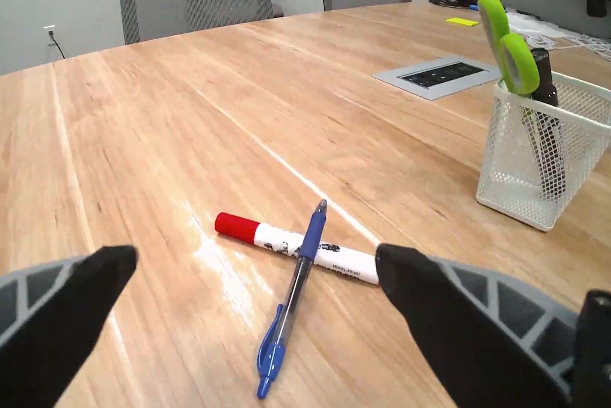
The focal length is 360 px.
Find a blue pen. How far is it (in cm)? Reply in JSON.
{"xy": [276, 340], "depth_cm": 19.9}
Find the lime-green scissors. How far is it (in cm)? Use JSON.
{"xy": [509, 49], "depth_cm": 21.1}
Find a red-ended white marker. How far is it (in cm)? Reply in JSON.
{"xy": [345, 261], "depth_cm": 24.5}
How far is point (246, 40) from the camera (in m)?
0.80
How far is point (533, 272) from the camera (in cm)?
24.4
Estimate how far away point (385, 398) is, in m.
0.18
